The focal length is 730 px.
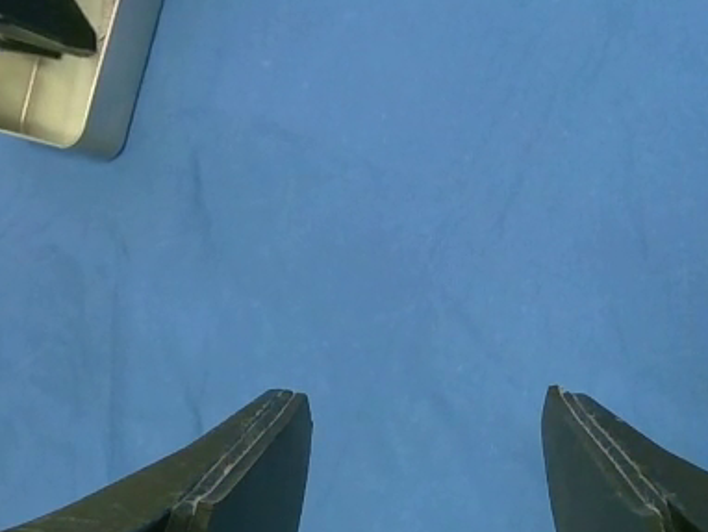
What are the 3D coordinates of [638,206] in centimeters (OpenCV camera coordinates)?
(11.6, -2.4, 29.1)

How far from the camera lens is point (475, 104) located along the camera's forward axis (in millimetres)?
330

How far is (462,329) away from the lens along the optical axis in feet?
1.049

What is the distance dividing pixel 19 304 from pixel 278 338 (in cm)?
18.2

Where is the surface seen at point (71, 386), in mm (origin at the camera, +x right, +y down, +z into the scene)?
(-158, 68, 423)

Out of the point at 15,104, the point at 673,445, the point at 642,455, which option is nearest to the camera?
the point at 642,455

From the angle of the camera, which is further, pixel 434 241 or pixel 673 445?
pixel 434 241

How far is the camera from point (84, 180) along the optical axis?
0.435m

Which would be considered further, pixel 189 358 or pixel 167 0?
pixel 167 0

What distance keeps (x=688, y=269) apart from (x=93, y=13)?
364mm

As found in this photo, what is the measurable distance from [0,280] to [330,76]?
0.795 ft

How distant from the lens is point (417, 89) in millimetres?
344

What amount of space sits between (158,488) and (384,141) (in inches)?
10.77

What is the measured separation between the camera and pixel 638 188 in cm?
29.1

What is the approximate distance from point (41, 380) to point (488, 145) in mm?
289

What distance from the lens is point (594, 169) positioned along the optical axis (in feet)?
0.988

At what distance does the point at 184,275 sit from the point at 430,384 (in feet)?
0.491

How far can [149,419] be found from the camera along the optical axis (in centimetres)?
39.4

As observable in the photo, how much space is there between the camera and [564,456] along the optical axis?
12.7 cm

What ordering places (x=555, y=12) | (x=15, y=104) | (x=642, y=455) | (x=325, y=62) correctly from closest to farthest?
(x=642, y=455) → (x=555, y=12) → (x=325, y=62) → (x=15, y=104)

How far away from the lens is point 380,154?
1.144ft

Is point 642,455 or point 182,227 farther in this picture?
point 182,227

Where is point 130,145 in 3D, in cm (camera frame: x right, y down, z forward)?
(-12.3, -6.6, 42.2)
